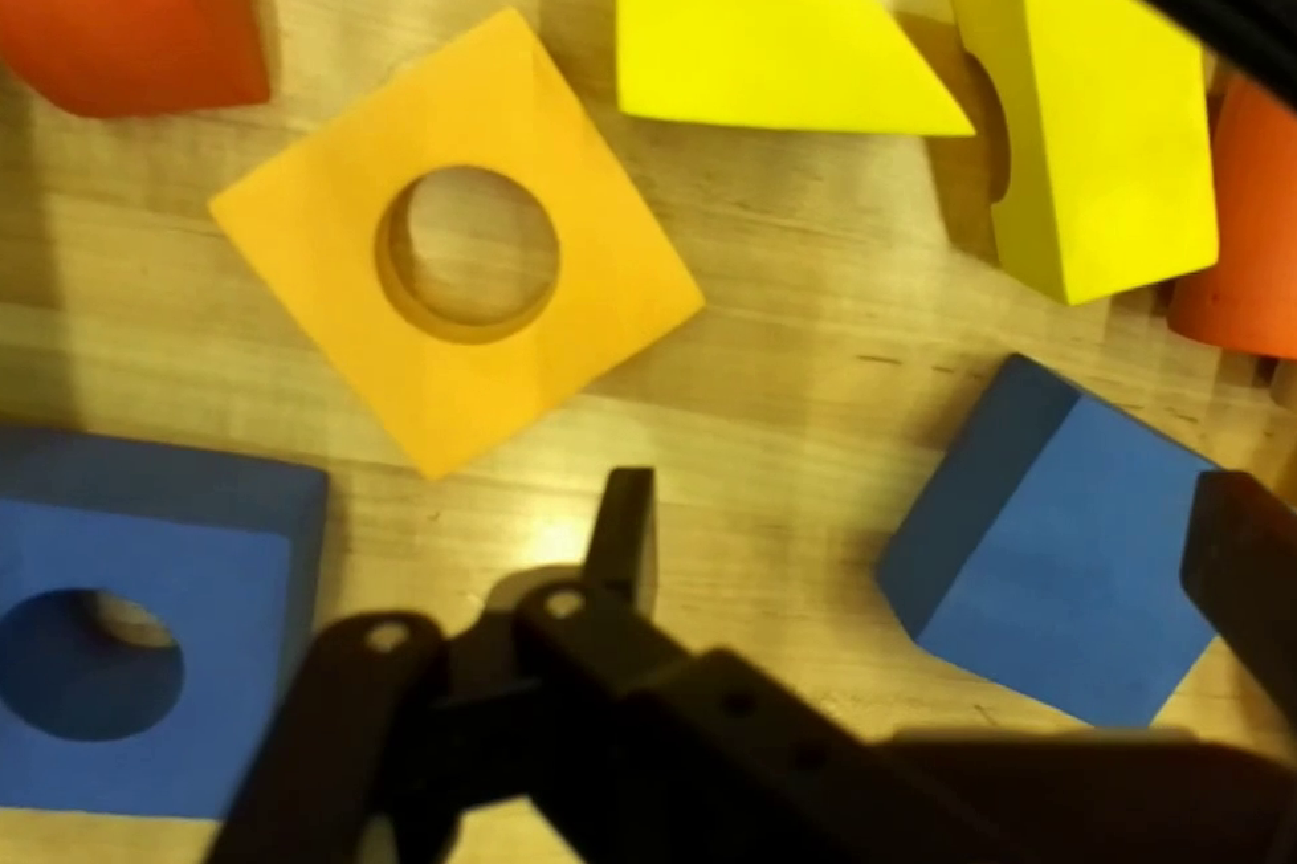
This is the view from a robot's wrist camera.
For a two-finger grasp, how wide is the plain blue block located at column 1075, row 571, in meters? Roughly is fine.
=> roughly 0.08 m
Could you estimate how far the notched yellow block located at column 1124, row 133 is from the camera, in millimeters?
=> roughly 208 mm
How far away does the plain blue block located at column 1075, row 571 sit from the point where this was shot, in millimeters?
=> roughly 244 mm
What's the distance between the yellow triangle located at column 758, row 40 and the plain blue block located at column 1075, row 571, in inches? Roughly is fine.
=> roughly 6 in
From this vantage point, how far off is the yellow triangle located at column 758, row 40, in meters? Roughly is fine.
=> roughly 0.19 m
